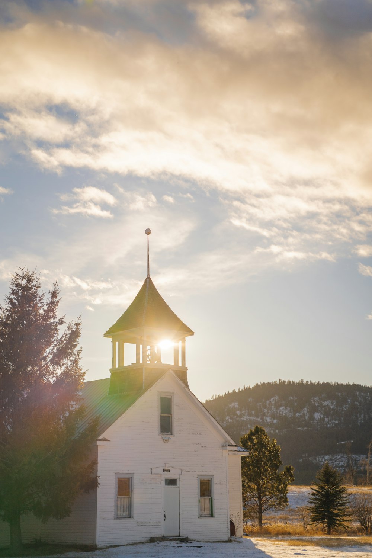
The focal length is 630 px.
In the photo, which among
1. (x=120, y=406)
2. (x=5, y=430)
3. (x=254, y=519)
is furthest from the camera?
(x=254, y=519)

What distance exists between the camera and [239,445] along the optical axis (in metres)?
36.9

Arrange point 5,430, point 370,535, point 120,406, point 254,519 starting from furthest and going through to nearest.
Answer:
point 254,519
point 370,535
point 120,406
point 5,430

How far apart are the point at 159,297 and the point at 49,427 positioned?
11568 millimetres

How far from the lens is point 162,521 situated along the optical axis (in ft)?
87.2

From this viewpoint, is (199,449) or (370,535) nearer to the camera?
(199,449)

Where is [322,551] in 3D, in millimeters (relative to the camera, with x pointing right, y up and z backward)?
(5045, -10070, -23109)

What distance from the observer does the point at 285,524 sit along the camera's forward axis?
1783 inches

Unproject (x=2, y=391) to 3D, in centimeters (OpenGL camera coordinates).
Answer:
(-671, -412, -2288)

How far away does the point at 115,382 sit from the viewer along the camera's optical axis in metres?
30.6

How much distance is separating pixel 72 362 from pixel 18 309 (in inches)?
118

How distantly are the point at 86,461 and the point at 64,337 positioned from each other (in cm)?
531

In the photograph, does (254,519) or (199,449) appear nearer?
(199,449)

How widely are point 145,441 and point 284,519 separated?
32.1 meters

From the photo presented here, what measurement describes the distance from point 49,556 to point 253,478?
77.0 feet

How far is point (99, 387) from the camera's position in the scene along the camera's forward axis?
1286 inches

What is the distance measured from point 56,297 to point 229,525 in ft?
44.1

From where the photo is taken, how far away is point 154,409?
2780cm

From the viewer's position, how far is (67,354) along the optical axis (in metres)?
24.6

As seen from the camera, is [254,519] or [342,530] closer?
[342,530]

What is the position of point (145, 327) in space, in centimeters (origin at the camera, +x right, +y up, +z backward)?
(-196, -232, -3016)

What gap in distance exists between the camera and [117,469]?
85.1 feet

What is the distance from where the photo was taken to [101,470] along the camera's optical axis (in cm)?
2544
